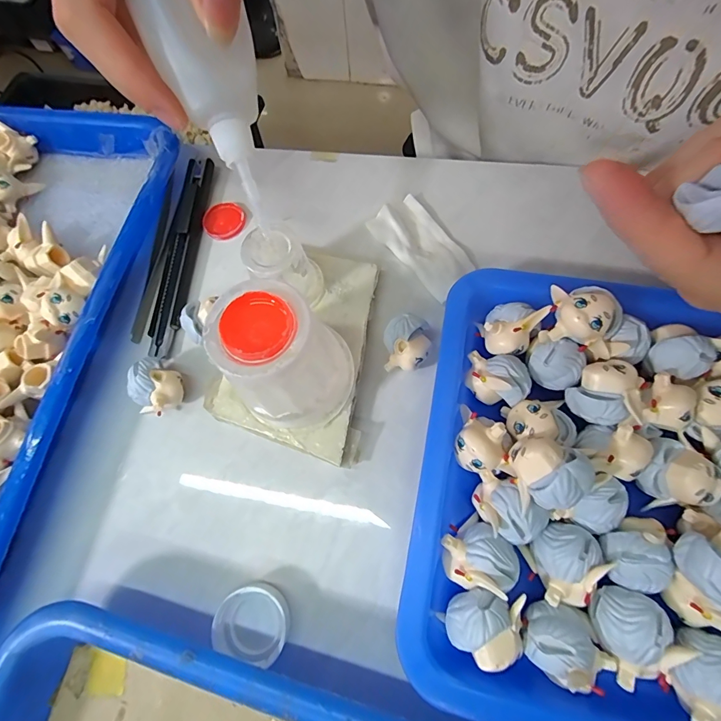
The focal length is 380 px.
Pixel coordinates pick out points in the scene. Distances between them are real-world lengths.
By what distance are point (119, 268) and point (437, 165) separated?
195 mm

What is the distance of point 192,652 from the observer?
0.140 metres

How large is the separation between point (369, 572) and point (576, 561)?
0.271ft

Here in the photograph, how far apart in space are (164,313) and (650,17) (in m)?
0.279

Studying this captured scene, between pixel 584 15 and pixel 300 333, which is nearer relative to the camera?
pixel 300 333

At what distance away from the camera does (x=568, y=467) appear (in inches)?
5.28

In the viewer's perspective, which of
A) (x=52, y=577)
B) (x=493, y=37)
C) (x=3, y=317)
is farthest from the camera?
(x=493, y=37)

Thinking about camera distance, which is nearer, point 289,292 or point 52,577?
point 289,292

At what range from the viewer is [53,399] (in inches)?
7.06

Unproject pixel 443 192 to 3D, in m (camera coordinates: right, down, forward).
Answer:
(0.051, -0.103, 0.232)

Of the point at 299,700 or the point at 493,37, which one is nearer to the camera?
the point at 299,700

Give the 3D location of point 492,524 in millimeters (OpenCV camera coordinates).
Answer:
(51, 63, 150)

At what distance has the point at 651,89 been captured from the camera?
7.69 inches

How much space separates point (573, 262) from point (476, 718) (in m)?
0.205

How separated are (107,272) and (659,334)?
0.266 meters

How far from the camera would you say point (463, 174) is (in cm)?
23.4

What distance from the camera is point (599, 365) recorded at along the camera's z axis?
160 millimetres

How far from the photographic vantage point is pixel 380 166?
24.1cm

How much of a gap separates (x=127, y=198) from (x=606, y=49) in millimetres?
287

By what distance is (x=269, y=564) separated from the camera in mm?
175

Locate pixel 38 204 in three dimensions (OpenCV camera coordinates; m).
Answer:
(-0.210, -0.102, 0.245)

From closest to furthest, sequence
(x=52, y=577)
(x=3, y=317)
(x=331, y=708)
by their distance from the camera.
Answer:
(x=331, y=708), (x=52, y=577), (x=3, y=317)

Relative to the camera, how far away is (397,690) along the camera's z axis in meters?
0.141
